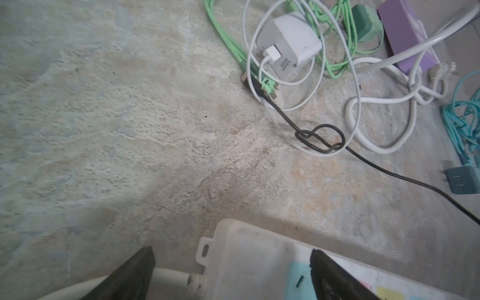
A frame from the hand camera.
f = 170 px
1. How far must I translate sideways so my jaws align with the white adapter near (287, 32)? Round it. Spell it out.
Right: six centimetres.
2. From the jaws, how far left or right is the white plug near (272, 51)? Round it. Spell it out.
Right: four centimetres.
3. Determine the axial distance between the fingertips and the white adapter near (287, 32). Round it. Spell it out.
Thirteen centimetres.
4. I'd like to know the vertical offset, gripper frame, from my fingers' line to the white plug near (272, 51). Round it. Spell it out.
Up: ten centimetres.
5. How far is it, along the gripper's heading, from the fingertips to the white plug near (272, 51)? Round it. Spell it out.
Thirteen centimetres.
